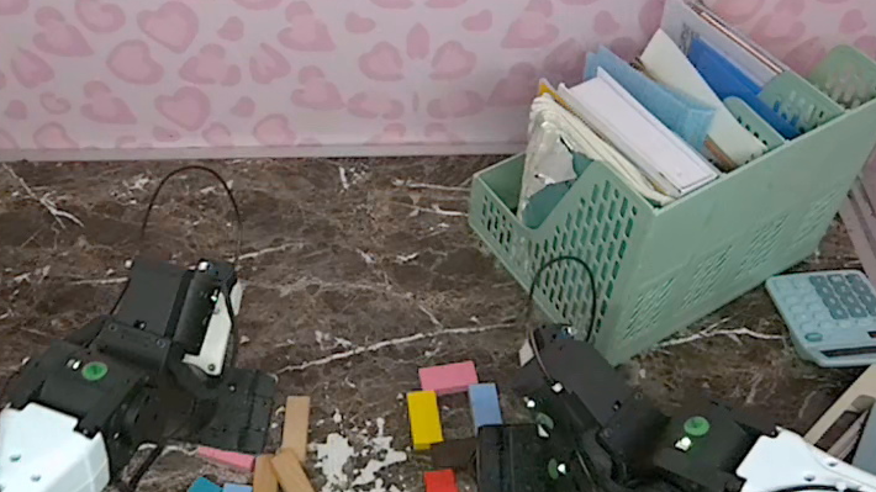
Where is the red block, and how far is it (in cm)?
(443, 490), 92.4 cm
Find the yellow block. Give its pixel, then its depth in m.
(426, 430), 0.966 m
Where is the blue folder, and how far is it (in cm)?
(726, 74), 99.8 cm
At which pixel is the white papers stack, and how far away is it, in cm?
(575, 118), 89.7 cm
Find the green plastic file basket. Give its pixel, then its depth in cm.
(638, 275), 87.6 cm
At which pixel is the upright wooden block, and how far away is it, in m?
(297, 405), 0.986 m
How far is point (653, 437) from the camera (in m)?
0.63
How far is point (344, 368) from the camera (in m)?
1.03
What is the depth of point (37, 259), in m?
1.14
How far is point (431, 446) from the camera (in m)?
0.95
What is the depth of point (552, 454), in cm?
70.9
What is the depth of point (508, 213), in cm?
105.7
